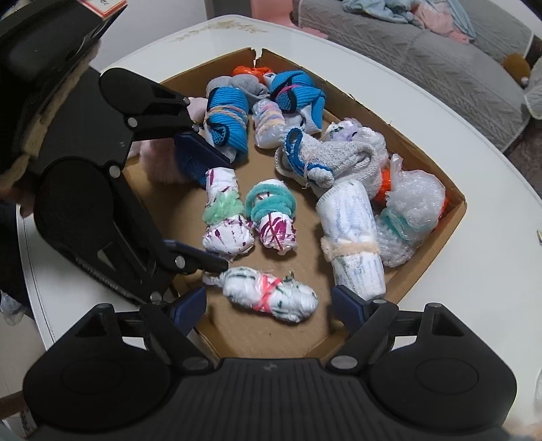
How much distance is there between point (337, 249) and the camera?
0.527ft

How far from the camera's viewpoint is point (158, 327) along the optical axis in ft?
0.24

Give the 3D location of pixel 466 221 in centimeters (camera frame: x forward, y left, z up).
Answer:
(21.5, -21.7, 1.2)

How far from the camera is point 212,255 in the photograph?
0.532ft

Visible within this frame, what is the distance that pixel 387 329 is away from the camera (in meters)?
0.07

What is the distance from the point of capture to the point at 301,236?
0.21 metres

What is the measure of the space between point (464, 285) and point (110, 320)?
271 mm

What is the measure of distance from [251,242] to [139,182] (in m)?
0.14

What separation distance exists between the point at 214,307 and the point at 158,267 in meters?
0.07

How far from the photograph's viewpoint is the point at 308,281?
0.630ft

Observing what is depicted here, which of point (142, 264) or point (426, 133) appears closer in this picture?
point (142, 264)

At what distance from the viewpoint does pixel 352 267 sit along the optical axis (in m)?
0.16

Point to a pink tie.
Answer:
(265, 294)

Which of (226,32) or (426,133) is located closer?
(426,133)

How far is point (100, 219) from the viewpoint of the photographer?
100mm

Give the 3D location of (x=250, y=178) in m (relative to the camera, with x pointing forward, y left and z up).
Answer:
(0.231, 0.018, 0.050)

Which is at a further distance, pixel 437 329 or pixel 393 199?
pixel 393 199

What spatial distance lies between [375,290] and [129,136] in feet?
0.58
